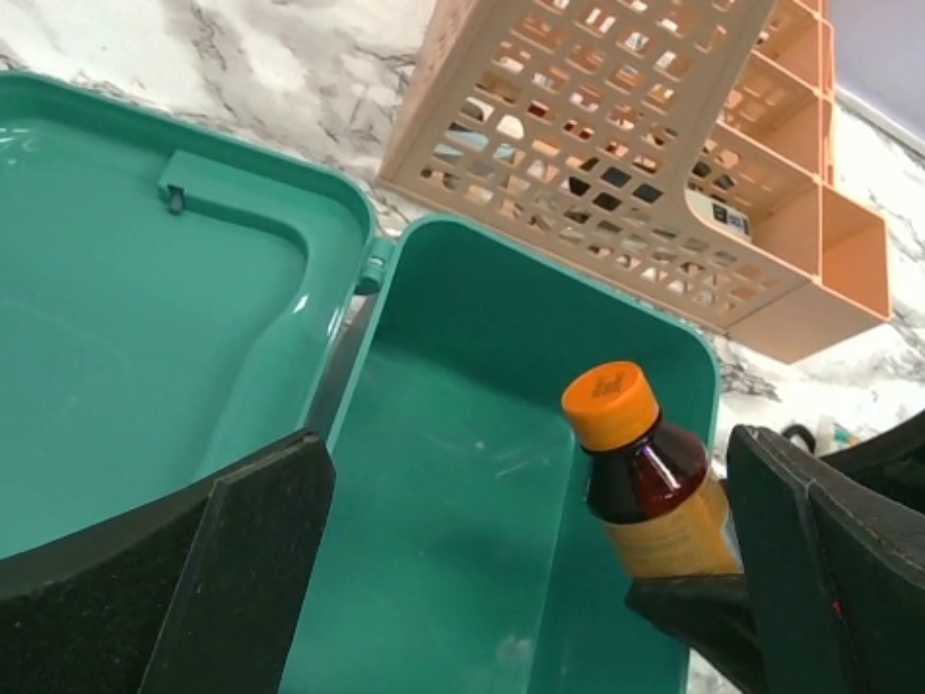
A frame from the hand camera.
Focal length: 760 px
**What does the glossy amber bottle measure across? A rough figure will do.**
43 mm.

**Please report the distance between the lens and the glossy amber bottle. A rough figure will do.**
244 mm.

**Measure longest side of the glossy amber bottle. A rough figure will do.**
75 mm.

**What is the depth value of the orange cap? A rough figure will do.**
238 mm.

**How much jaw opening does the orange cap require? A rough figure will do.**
27 mm.

